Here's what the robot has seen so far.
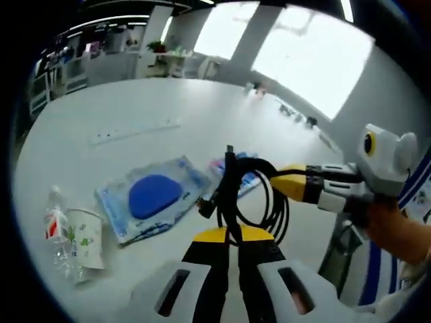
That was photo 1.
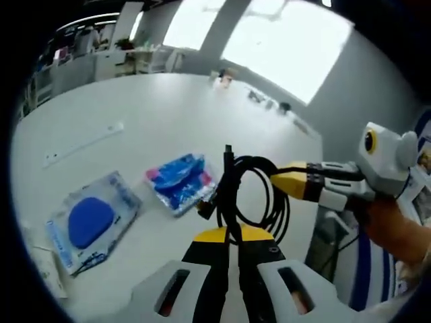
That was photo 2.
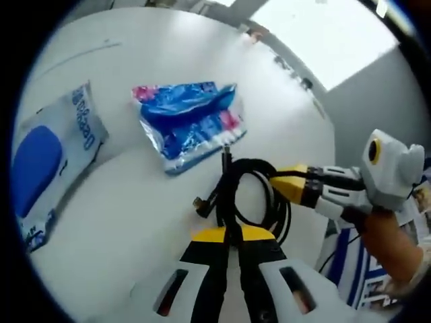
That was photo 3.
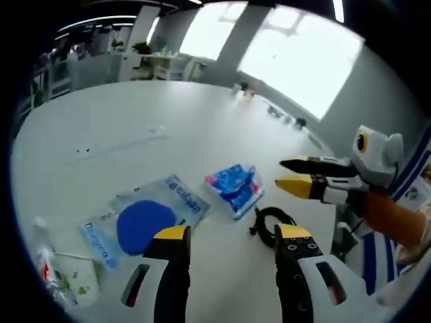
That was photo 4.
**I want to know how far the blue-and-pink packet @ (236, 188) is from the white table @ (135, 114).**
Around 0.402 metres

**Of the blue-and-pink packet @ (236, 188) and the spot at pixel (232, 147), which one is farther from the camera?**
The spot at pixel (232, 147)

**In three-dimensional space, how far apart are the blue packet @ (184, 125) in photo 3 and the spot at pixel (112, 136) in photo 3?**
Around 0.078 metres

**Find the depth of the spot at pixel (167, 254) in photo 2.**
Around 0.181 metres

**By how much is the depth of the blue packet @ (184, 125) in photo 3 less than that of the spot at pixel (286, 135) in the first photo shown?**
0.573 metres

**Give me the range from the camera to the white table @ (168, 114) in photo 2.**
Around 0.442 metres

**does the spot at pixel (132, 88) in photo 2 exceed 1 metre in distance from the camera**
No

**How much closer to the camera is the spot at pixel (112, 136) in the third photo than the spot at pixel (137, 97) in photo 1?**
0.366 metres

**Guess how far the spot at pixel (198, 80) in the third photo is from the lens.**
Around 0.204 metres

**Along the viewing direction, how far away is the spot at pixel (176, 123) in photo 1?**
Around 0.429 metres

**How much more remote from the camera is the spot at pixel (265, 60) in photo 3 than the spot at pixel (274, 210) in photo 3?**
Around 0.391 metres

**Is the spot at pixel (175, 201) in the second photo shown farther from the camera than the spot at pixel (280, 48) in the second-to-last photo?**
No

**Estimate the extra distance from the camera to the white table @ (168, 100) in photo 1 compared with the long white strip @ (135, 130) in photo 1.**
Around 0.187 metres

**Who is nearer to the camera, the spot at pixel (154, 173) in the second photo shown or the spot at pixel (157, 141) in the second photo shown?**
The spot at pixel (154, 173) in the second photo shown

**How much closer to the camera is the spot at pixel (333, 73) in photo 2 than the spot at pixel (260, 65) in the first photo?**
0.904 metres

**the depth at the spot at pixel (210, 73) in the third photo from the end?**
Around 2.325 metres

